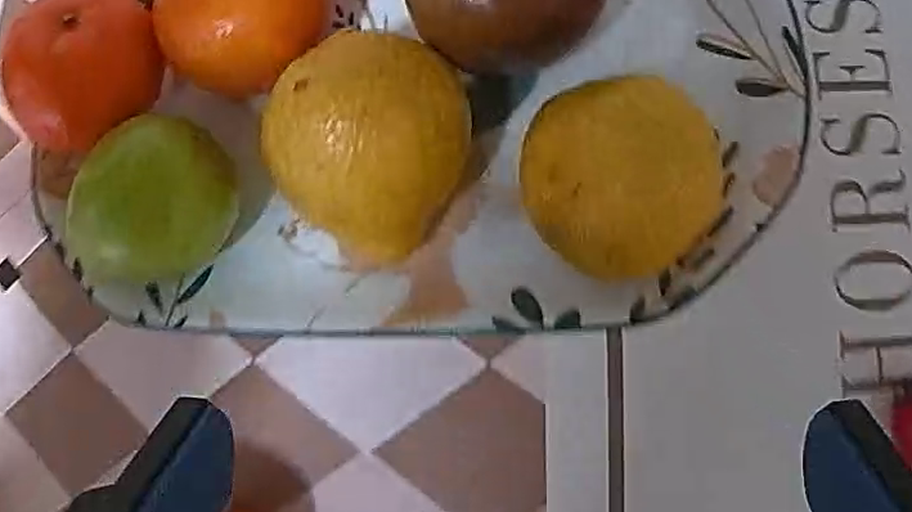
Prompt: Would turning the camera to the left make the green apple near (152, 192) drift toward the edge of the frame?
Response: no

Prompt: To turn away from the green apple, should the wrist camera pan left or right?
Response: right

